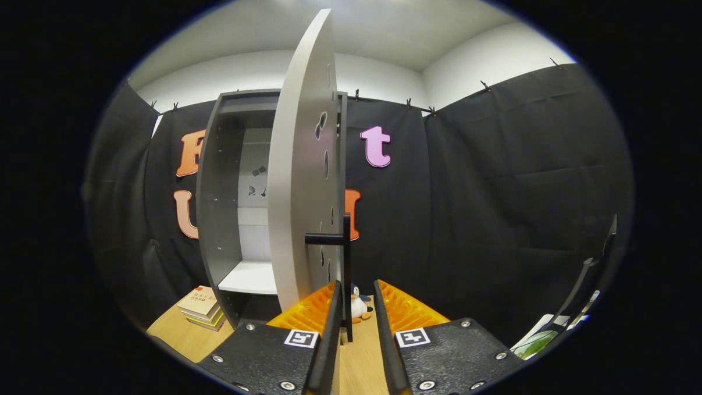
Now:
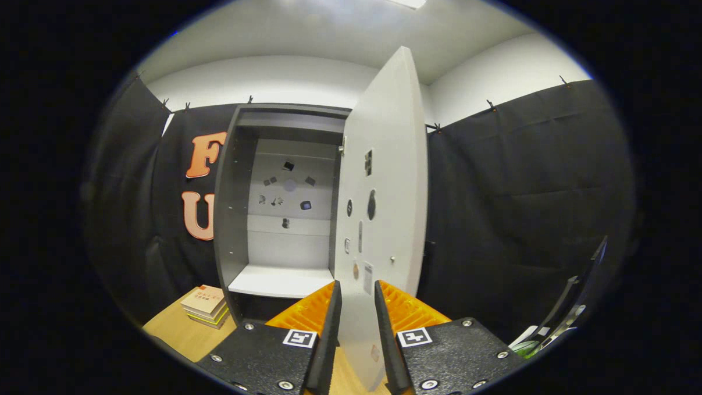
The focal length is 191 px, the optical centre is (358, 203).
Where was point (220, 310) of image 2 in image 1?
[217, 311]
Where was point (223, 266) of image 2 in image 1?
[210, 263]
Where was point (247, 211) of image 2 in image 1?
[237, 204]
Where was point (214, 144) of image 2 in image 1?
[203, 140]
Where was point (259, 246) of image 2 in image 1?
[251, 240]
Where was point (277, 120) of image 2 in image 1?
[260, 104]
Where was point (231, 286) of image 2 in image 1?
[221, 284]
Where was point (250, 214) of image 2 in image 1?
[240, 208]
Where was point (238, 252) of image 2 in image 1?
[228, 247]
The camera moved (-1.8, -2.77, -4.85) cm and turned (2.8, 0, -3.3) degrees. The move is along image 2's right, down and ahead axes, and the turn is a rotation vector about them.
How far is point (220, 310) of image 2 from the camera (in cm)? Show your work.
Same point in image 1: (217, 311)
Lens distortion: too large to triangulate
Depth by eye ≈ 50.7 cm
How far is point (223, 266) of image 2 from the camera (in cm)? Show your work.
Same point in image 1: (210, 263)
Lens distortion: too large to triangulate
Depth by eye ≈ 40.5 cm
